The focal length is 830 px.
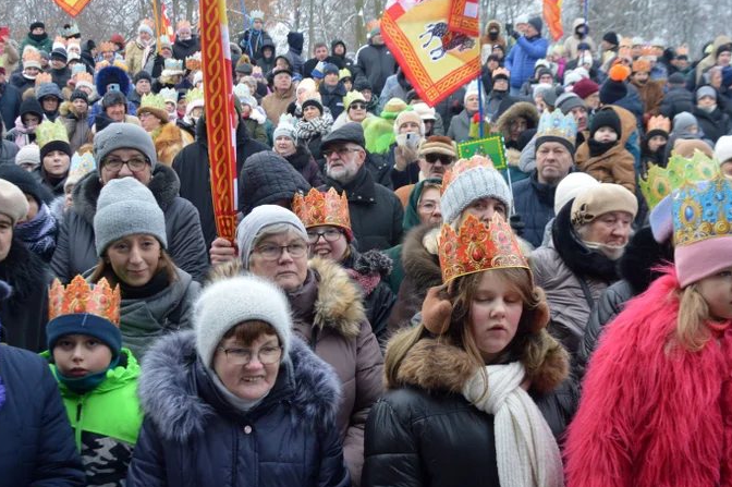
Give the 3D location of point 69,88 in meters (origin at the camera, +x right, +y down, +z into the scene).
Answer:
(-4.89, -2.56, 14.40)

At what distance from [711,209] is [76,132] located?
9.54 meters

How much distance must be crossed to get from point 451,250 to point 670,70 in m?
16.7

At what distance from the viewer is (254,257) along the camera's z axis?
3.84m

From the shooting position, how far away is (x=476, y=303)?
2.80 meters

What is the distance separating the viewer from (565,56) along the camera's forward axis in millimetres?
18615

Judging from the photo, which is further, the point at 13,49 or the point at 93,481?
the point at 13,49

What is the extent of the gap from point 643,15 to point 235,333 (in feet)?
185

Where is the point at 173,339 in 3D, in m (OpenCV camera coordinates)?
(-0.68, 0.34, 3.02)

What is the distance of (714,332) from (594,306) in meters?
1.19

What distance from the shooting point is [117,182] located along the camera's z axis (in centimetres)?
461

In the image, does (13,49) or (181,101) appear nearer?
(181,101)

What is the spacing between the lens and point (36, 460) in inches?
115

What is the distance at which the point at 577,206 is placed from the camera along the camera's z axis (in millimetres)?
4225

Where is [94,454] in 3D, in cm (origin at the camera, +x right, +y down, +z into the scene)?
(-101, 79, 319)

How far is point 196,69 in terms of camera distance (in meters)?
16.6

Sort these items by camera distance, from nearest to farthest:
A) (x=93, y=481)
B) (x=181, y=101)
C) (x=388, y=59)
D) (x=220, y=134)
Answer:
(x=93, y=481) < (x=220, y=134) < (x=181, y=101) < (x=388, y=59)

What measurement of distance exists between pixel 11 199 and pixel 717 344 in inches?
128

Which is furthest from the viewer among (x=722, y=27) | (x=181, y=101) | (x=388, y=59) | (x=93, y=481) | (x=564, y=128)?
(x=722, y=27)

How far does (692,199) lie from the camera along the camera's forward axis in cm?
274

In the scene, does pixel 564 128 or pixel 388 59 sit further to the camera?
pixel 388 59

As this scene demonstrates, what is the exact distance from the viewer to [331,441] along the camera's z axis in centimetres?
288

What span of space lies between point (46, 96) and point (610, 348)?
420 inches
